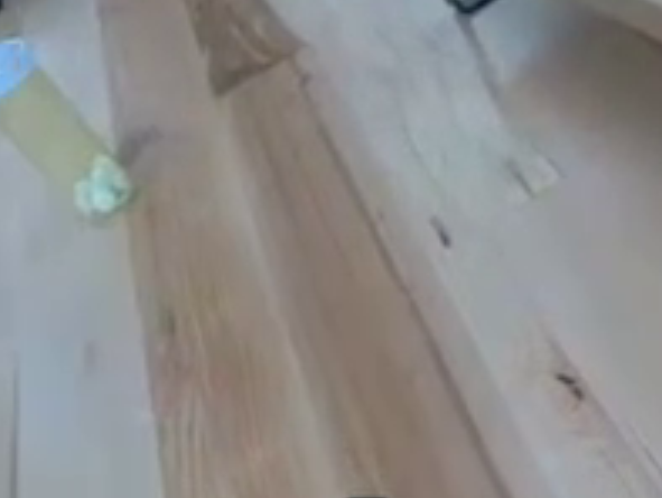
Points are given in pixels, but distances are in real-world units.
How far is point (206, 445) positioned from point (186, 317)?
61mm

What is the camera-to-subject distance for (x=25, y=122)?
0.41m

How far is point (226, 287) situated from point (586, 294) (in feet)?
0.41

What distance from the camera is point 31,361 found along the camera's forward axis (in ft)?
1.23

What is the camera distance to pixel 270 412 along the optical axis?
0.29 m

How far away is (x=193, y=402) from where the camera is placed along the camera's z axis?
0.31 m

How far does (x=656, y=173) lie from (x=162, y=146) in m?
0.22

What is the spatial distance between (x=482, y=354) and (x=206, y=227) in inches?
5.62

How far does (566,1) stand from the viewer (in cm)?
37.1

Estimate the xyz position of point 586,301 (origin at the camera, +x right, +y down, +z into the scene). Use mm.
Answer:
(62, 12, 261)

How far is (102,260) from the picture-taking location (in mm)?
403

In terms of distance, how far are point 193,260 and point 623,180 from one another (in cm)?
14.9

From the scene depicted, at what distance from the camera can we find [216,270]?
0.36 meters

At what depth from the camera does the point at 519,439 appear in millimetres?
240

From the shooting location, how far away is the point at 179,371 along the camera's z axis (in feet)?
1.08

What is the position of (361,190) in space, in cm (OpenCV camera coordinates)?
(1.1, -1.8, 35.2)

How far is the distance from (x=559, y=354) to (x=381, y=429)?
0.155 feet

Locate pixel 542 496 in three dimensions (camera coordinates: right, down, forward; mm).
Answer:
(45, 52, 225)
